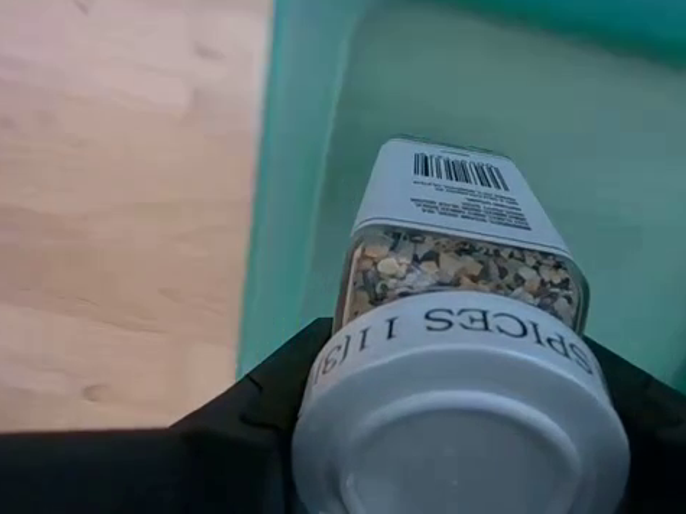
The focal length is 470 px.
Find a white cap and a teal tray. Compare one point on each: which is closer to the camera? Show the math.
White cap: at (461, 420), depth ≈ 6.3 cm
Teal tray: at (659, 101), depth ≈ 16.4 cm
Depths: 6.3 < 16.4
Closer to the camera: white cap
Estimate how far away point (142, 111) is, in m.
0.169
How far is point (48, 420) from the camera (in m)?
0.229
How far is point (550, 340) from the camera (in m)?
0.064
